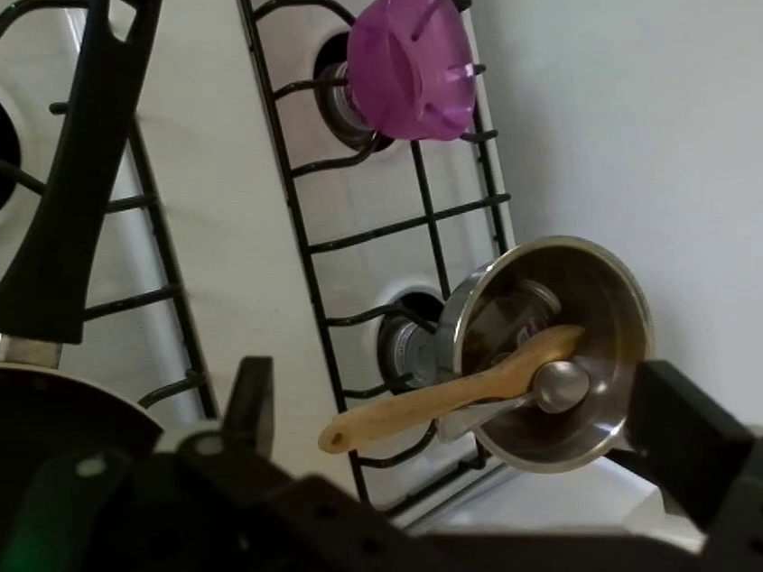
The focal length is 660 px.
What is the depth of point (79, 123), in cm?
30.1
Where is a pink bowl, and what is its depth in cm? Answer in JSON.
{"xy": [408, 72], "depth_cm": 48.9}
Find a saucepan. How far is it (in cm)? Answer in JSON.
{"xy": [616, 321], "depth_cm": 53.0}
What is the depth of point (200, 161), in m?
0.45
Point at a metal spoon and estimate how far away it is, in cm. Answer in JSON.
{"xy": [561, 386], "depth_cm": 53.4}
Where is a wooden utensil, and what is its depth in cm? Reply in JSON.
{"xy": [404, 412], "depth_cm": 39.3}
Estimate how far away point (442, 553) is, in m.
0.09
